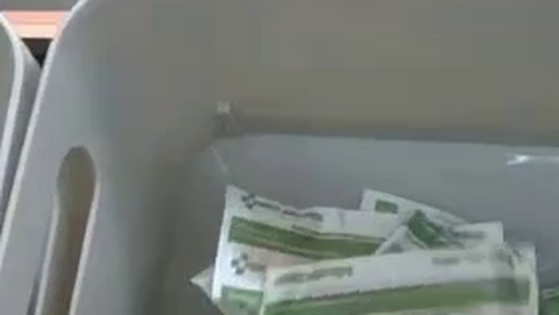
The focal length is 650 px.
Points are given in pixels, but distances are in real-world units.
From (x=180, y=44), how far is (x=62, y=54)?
31 mm

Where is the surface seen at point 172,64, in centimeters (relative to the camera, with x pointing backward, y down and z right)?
(-18.6, -2.5, -2.9)

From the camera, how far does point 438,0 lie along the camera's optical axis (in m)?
0.155

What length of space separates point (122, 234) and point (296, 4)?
8.3cm

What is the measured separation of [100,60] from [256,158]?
6.9 cm

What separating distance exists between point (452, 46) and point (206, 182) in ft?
0.314

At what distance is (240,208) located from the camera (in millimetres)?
197

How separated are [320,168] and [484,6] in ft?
0.269

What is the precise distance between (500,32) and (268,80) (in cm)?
6.7

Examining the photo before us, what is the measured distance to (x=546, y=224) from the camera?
0.198 meters

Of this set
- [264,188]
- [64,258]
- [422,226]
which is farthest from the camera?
[264,188]

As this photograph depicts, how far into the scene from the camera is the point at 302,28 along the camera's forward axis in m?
0.171

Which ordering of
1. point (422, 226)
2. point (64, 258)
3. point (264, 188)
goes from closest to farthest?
point (64, 258) → point (422, 226) → point (264, 188)

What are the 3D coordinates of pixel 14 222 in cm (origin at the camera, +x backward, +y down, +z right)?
(-14.6, 1.5, -5.8)

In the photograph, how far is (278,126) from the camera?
0.724 ft

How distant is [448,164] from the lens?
0.210m

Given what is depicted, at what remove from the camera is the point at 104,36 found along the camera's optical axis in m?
0.169

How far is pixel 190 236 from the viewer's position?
0.218m

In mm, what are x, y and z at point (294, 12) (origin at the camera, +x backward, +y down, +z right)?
(-166, -36, 4)

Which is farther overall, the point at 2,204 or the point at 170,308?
the point at 170,308

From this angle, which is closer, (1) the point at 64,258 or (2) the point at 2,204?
(2) the point at 2,204

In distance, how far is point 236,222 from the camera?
7.60 inches
